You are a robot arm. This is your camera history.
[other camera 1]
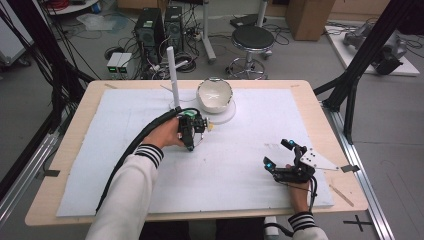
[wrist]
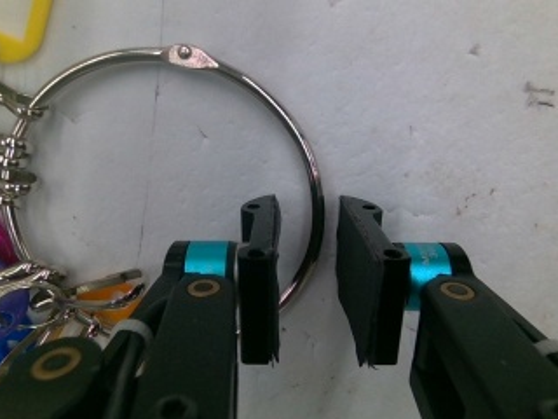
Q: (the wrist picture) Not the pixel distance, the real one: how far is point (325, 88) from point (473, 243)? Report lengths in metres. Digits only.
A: 0.061
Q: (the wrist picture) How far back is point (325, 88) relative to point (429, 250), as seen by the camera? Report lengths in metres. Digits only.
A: 0.023
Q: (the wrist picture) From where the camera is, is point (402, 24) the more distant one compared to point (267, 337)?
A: yes
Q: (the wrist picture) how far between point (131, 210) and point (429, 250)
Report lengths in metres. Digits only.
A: 0.080
